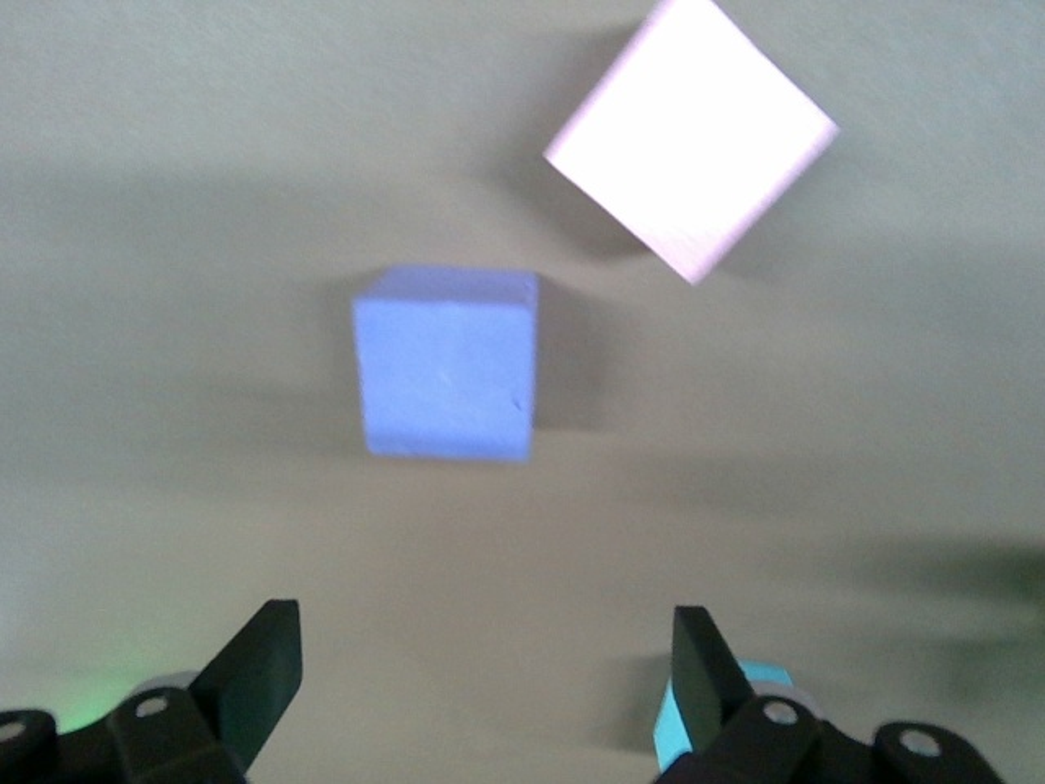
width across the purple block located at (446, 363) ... 6.2 cm
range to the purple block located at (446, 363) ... 21.9 cm
